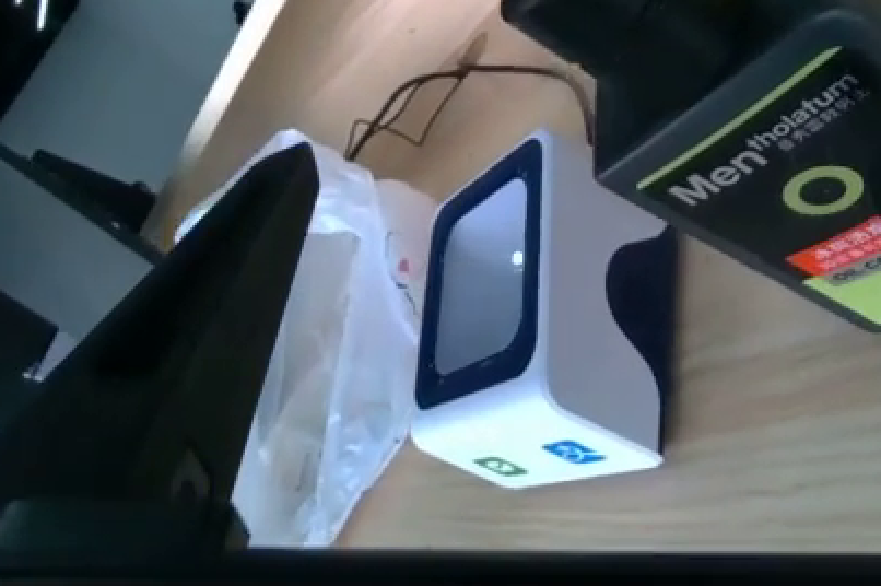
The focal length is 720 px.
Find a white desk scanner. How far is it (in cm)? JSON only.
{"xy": [551, 270], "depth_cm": 23.3}
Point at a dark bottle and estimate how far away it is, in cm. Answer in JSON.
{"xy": [779, 64], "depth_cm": 12.5}
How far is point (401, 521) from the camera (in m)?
0.383
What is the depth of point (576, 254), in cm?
24.2
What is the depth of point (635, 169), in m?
0.146
